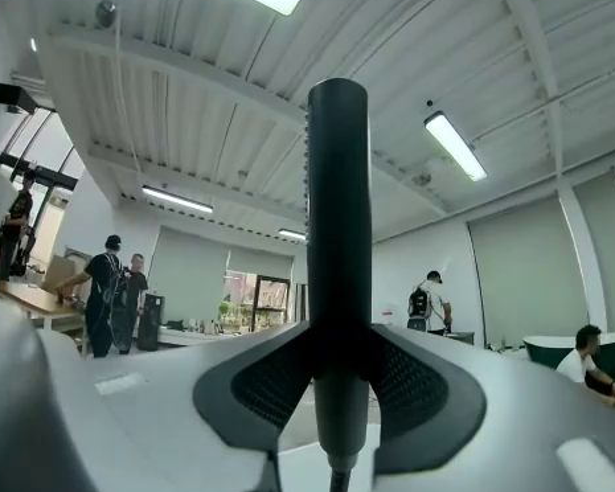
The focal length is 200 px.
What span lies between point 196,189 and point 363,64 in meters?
2.978

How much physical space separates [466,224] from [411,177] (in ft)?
5.543

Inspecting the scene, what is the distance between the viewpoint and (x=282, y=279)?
559.9 centimetres

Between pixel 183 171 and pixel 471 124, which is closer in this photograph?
pixel 471 124

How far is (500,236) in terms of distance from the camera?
2293 mm

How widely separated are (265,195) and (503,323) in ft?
14.498

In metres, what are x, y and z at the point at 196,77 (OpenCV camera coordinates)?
(-0.987, -1.339, 1.259)

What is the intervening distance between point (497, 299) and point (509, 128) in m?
2.498

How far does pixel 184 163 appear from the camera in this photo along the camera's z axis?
2.729 m

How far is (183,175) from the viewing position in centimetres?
299.2

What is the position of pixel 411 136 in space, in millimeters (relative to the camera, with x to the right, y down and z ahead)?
(1127, -1215, 1814)

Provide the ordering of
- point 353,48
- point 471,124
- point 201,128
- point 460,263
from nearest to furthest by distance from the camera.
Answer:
point 353,48, point 471,124, point 201,128, point 460,263

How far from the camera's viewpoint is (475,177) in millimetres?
1761

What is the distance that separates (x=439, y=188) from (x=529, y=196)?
60.49 inches

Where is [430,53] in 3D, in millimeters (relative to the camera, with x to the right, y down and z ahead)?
(896, -1517, 954)

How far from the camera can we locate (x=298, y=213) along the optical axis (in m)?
3.822

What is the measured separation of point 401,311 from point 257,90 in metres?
4.197

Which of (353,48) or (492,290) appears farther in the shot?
(492,290)

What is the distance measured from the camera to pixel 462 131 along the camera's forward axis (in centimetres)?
155.8

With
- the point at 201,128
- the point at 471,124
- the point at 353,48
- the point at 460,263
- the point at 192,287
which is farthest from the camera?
the point at 192,287

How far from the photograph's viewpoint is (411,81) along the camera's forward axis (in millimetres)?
1232

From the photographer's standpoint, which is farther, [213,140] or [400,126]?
[213,140]

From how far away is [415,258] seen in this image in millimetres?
3619
